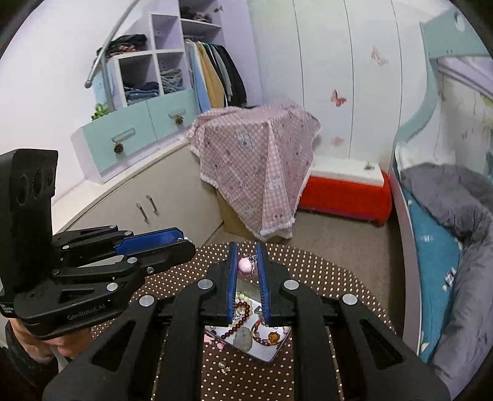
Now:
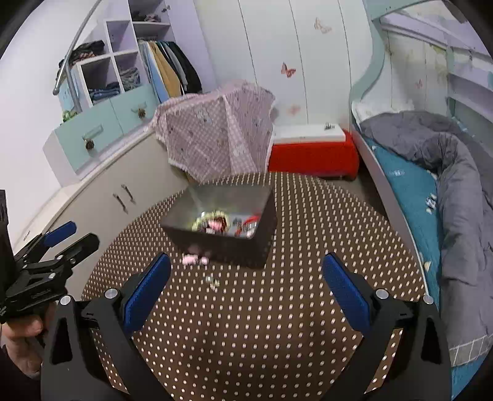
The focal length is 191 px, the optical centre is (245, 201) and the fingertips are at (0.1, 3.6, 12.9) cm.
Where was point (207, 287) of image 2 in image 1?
[218, 369]
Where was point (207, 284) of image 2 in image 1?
[219, 367]
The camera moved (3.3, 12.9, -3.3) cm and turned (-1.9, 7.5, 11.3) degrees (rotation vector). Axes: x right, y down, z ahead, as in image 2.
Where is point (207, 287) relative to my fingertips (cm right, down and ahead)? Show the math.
Same point in image 1: (218, 369)
Lens distortion: too large to triangulate
Depth ≈ 23.3 cm
Right of the camera ≈ -5.1 cm
Down from the camera ≈ 11.4 cm
Offset = (right, down, depth) − fingertips = (-5.1, 11.4, 23.3) − (0.1, 3.6, 12.9) = (-5.2, 7.8, 10.4) cm
Between the fingers? no
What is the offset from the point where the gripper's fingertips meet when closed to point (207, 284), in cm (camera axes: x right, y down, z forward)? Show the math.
Same point in image 1: (219, 367)
Lens distortion: too large to triangulate
Depth ≈ 23.6 cm
Right of the camera ≈ -5.1 cm
Down from the camera ≈ 11.1 cm
Offset = (right, down, depth) − fingertips = (-5.1, 11.1, 23.6) − (0.1, 3.6, 12.9) = (-5.2, 7.5, 10.7) cm
Between the fingers? no
